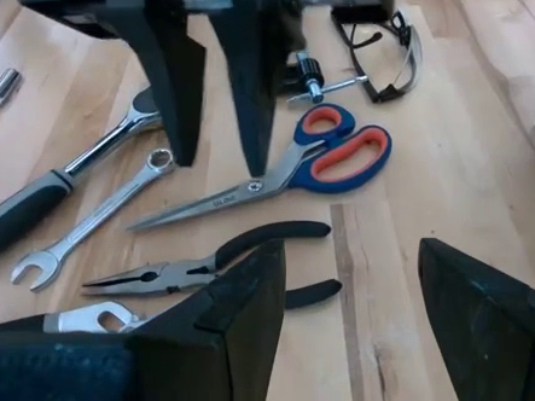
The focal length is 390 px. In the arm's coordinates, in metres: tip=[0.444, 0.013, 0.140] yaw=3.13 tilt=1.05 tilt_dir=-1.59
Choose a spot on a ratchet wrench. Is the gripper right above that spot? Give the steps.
Ratchet wrench: pixel (13, 213)
Going straight down, the gripper lands at: (334, 377)
Error right in the picture ~ -0.205 m
Error up in the picture ~ 0.090 m
Picture right, in the arm's axes = (cos(yaw), sin(yaw)) = (cos(3.13), sin(3.13)) = (-1.000, 0.012)
Picture up, in the arm's axes = (-sin(yaw), cos(yaw)) = (-0.012, -1.000)
Move = error right * picture right + error up * picture up = -0.205 * (-1.000, 0.012) + 0.090 * (-0.012, -1.000) = (0.204, -0.092) m
Target = tip + move = (0.444, 0.013) + (0.204, -0.092) = (0.648, -0.079) m
Distance to move = sqrt(0.204**2 + (-0.092)**2) = 0.224 m
Lined up (within 0.02 m)? 0.224 >= 0.02, so no
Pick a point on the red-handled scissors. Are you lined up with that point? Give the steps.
Red-handled scissors: pixel (292, 175)
Going straight down, the gripper lands at: (334, 377)
Error right in the picture ~ -0.028 m
Error up in the picture ~ 0.135 m
Picture right, in the arm's axes = (cos(yaw), sin(yaw)) = (cos(3.13), sin(3.13)) = (-1.000, 0.012)
Picture up, in the arm's axes = (-sin(yaw), cos(yaw)) = (-0.012, -1.000)
Move = error right * picture right + error up * picture up = -0.028 * (-1.000, 0.012) + 0.135 * (-0.012, -1.000) = (0.026, -0.135) m
Target = tip + move = (0.444, 0.013) + (0.026, -0.135) = (0.470, -0.122) m
Distance to move = sqrt(0.026**2 + (-0.135)**2) = 0.137 m
Lined up (within 0.02 m)? 0.137 >= 0.02, so no
